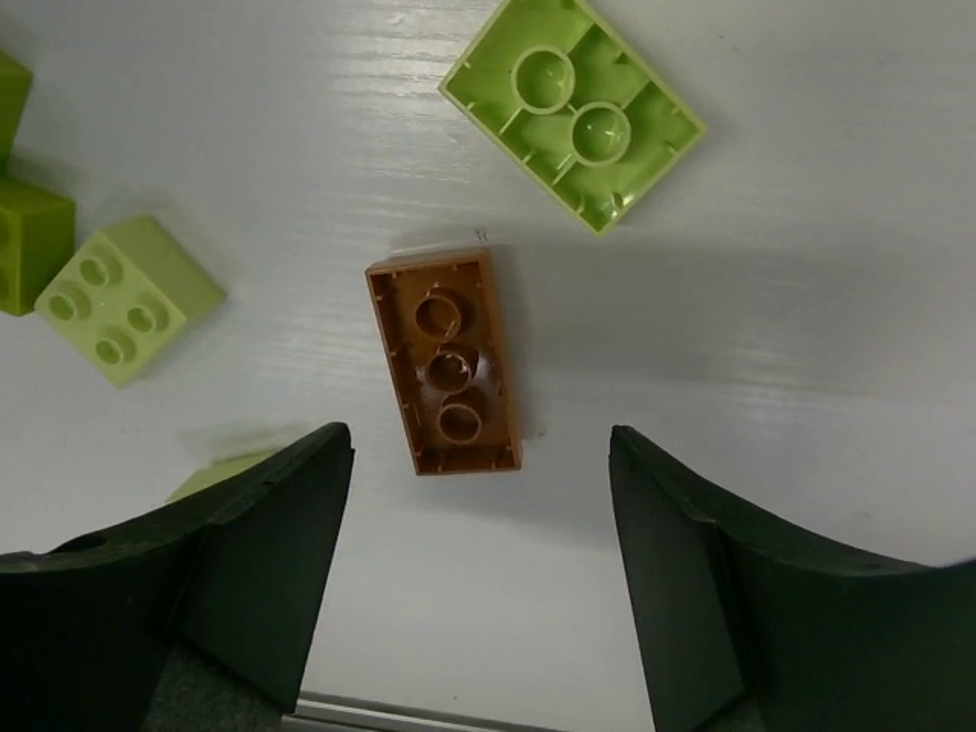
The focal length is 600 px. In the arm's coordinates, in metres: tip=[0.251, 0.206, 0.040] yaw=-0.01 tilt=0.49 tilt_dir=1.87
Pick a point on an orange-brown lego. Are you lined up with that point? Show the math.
Orange-brown lego: at (446, 362)
Spot straight below the gripper: (494, 397)
Gap right in the picture ≈ -0.014 m
Gap up in the picture ≈ 0.010 m
Picture right, in the arm's axes = (cos(yaw), sin(yaw)) = (cos(-0.01), sin(-0.01)) = (1.000, -0.010)
Picture up, in the arm's axes = (-sin(yaw), cos(yaw)) = (0.010, 1.000)
Move = gap right × picture right + gap up × picture up = -0.014 × (1.000, -0.010) + 0.010 × (0.010, 1.000) = (-0.014, 0.010) m
Target = tip + move = (0.251, 0.206) + (-0.014, 0.010) = (0.237, 0.216) m
Length of the move = √((-0.014)² + 0.010²) = 0.017 m
Lined up (within 0.02 m)? 0.017 < 0.02, so yes
